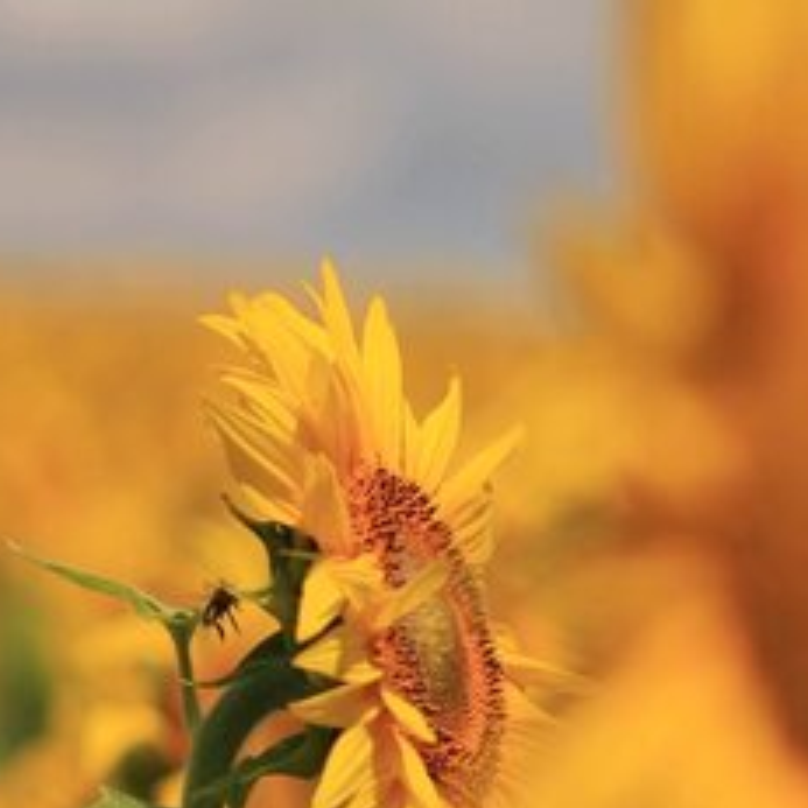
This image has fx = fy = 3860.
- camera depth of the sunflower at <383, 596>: 100.0 cm
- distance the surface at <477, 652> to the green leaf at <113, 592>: 9.9 cm
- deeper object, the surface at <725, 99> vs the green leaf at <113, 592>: the green leaf at <113, 592>
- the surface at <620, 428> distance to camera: 87.1 cm
